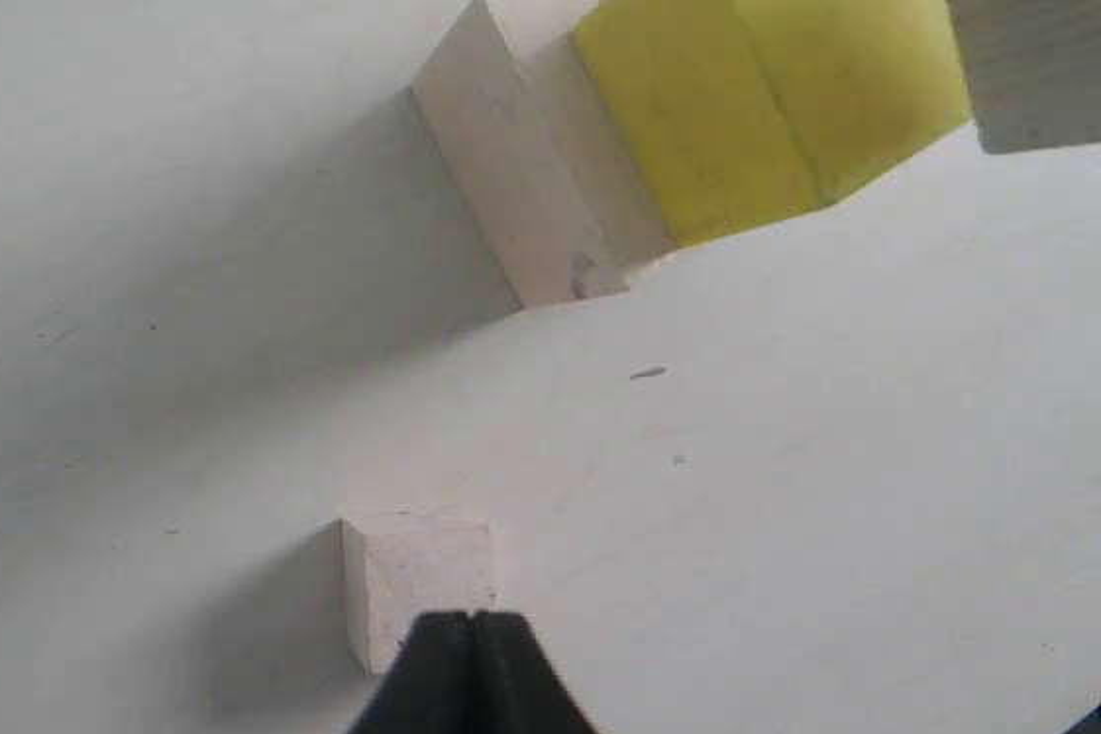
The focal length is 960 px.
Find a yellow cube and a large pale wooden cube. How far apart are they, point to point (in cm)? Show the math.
Yellow cube: pixel (758, 108), depth ≈ 19.1 cm
Large pale wooden cube: pixel (409, 564), depth ≈ 27.3 cm
Difference in the image plane ≈ 12.5 cm
Depth difference = 27.3 - 19.1 = 8.2 cm
Total distance = √(difference in the image plane² + depth difference²) = √(12.5² + 8.2²) = 14.9 cm
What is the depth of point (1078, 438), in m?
0.384
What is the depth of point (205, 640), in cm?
29.6
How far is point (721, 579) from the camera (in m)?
0.344
